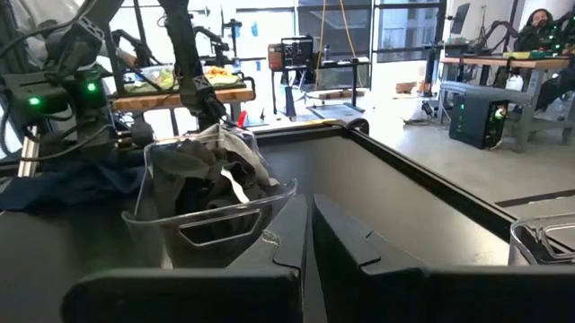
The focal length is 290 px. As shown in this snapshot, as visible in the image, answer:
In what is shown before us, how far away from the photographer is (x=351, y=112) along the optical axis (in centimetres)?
310.8

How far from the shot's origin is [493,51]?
2677mm

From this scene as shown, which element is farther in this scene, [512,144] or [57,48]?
[512,144]

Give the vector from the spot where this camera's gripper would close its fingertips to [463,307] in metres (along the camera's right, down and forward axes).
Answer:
(0.011, -0.001, -0.074)

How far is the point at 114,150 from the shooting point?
1.740 ft

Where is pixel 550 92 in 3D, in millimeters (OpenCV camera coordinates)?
(2212, -588, 2427)

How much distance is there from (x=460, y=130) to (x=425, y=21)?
1593 millimetres

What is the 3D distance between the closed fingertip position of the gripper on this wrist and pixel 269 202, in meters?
0.191

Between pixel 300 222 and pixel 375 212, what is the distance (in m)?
0.376

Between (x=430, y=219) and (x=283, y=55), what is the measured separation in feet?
8.162

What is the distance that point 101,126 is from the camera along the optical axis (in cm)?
49.8

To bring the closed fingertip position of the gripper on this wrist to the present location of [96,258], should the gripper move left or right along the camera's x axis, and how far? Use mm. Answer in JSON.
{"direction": "left", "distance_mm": 249}

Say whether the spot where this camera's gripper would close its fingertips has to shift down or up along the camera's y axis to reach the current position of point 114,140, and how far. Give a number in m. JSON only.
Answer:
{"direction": "up", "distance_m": 0.057}

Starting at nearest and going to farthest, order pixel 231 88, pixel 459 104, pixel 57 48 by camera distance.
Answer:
pixel 57 48 → pixel 231 88 → pixel 459 104

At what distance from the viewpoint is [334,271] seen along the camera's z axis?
77 millimetres

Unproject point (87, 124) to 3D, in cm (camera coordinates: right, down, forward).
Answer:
(-34.4, -6.6, 49.7)

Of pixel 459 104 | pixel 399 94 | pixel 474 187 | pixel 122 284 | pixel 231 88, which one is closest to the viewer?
pixel 122 284

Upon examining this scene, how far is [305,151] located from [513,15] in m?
3.305

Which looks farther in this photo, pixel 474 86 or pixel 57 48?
pixel 474 86

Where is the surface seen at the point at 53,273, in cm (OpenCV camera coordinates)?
(-27.6, 13.1, 34.0)

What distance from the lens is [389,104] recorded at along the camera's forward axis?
3.527 m

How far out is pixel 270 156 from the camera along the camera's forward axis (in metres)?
0.653

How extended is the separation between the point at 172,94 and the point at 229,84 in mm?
254

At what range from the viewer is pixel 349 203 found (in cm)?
45.4

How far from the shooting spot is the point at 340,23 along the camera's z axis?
3296 mm

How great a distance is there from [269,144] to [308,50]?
2180 mm

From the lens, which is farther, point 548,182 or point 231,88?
point 548,182
